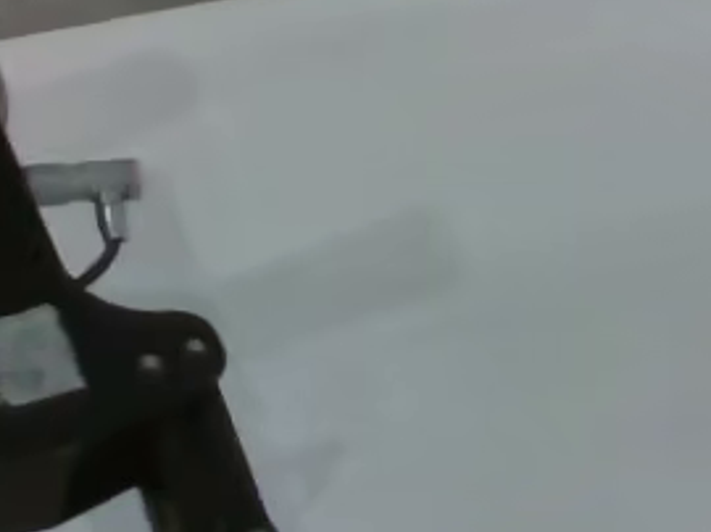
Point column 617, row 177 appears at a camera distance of 54 cm.
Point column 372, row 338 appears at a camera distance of 49 cm.
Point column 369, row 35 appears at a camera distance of 65 cm.
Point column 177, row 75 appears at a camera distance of 65 cm.
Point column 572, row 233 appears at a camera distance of 52 cm.
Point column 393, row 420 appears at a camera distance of 46 cm.
